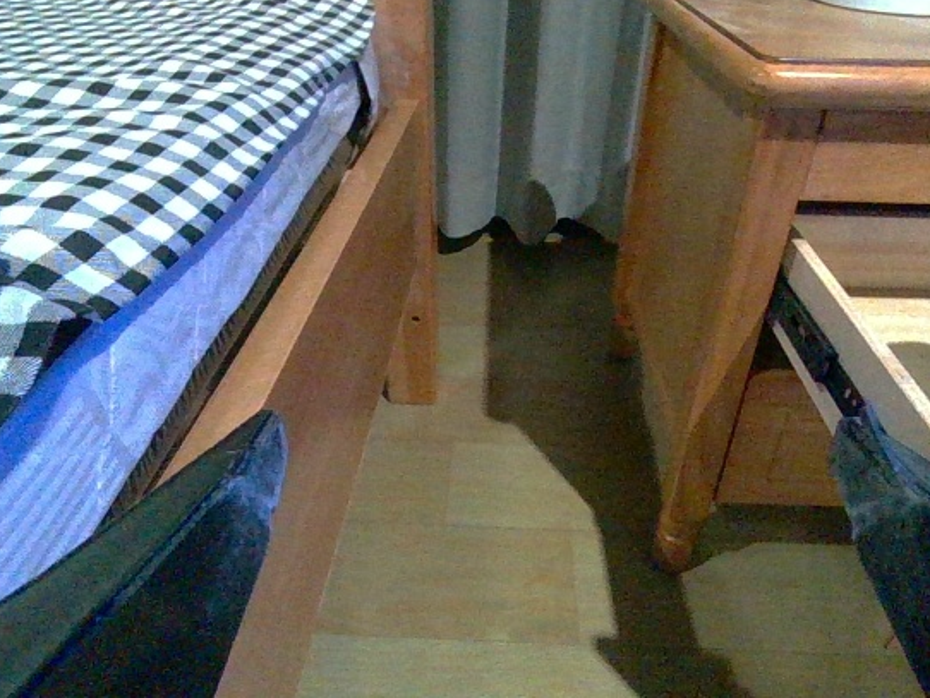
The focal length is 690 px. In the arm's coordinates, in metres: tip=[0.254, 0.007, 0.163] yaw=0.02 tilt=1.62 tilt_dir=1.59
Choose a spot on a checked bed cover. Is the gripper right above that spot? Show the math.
Checked bed cover: pixel (119, 132)
Going straight down, the gripper lands at: (542, 566)
Gap right in the picture ≈ -0.163 m
Gap up in the picture ≈ 0.200 m
Picture right, in the arm's axes = (cos(yaw), sin(yaw)) = (cos(0.02), sin(0.02)) = (1.000, 0.020)
Picture up, in the arm's axes = (-sin(yaw), cos(yaw)) = (-0.020, 1.000)
Move = gap right × picture right + gap up × picture up = -0.163 × (1.000, 0.020) + 0.200 × (-0.020, 1.000) = (-0.167, 0.197) m
New position = tip + move = (0.254, 0.007) + (-0.167, 0.197) = (0.087, 0.204) m
Length of the move = √((-0.167)² + 0.197²) = 0.258 m
Lined up (within 0.02 m)? 0.258 ≥ 0.02, so no
